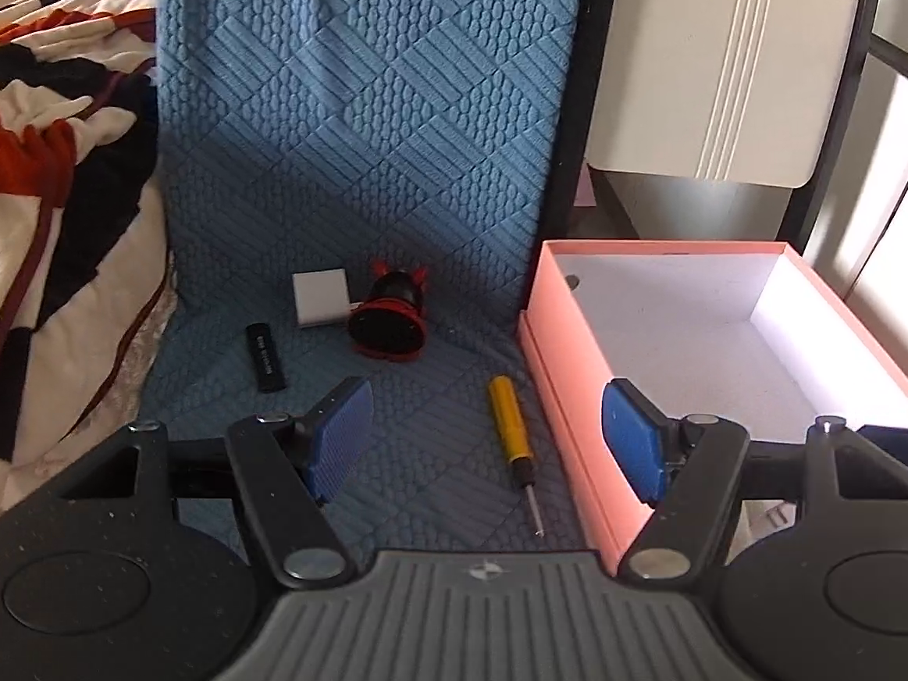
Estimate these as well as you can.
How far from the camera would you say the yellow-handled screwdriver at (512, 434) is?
around 473 millimetres
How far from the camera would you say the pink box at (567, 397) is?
around 471 millimetres
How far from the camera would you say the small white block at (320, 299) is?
around 549 millimetres
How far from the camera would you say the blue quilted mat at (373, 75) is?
around 466 millimetres
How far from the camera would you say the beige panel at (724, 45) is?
around 497 millimetres
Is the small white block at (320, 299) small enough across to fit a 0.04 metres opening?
no
